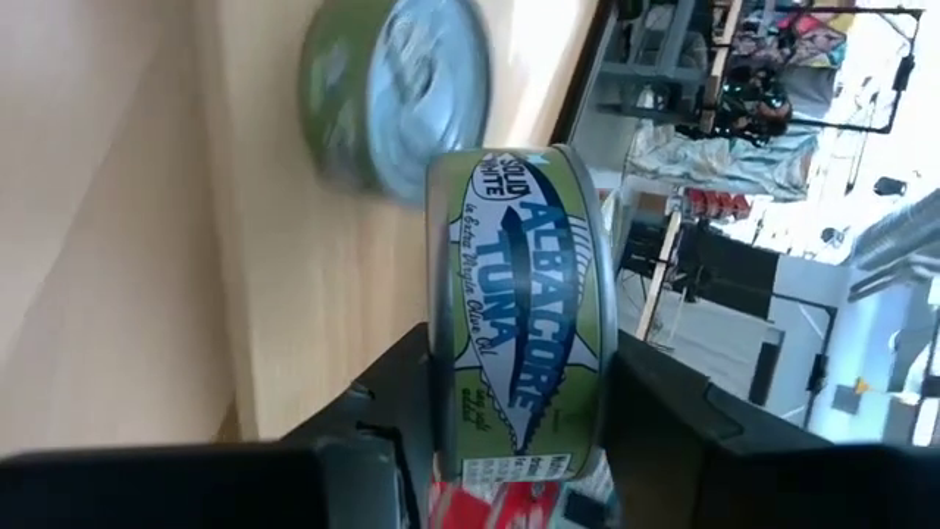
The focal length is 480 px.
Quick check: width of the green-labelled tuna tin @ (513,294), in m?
Width-wise, the green-labelled tuna tin @ (513,294) comes in at 0.035 m.
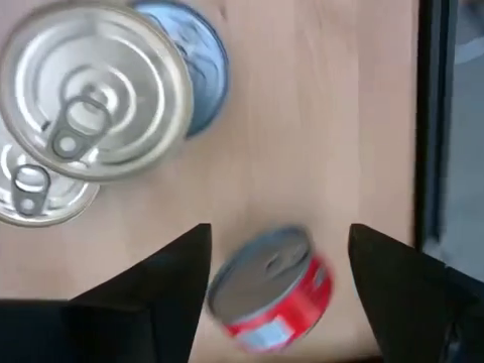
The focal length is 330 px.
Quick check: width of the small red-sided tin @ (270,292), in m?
Width-wise, the small red-sided tin @ (270,292) comes in at 0.071 m.
